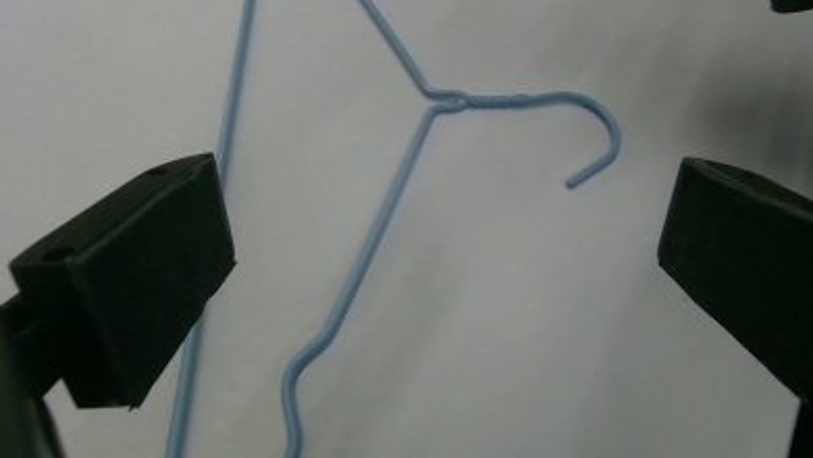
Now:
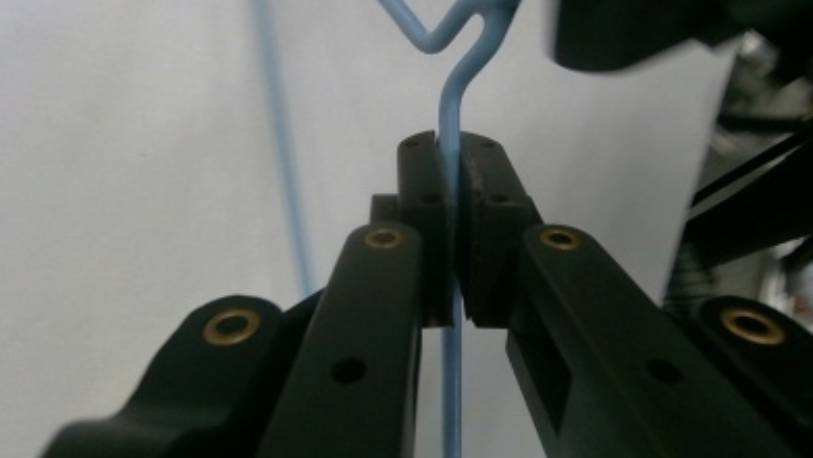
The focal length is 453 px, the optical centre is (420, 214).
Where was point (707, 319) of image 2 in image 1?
on the gripper
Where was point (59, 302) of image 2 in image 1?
hidden
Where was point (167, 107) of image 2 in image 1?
[312, 80]
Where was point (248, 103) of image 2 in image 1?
[376, 78]
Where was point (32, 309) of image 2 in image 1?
hidden
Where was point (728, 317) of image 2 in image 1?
on the gripper
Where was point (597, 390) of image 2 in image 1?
on the gripper
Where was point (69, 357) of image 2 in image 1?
hidden
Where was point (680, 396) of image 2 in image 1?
on the gripper
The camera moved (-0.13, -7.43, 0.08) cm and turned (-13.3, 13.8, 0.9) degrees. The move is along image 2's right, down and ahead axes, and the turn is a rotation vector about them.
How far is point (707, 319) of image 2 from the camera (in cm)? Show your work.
In image 1: it moves with the camera, so can't triangulate
Estimated depth ≈ 6.3 cm
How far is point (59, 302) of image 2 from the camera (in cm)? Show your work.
In image 1: hidden, so can't triangulate
Estimated depth ≈ 16.2 cm
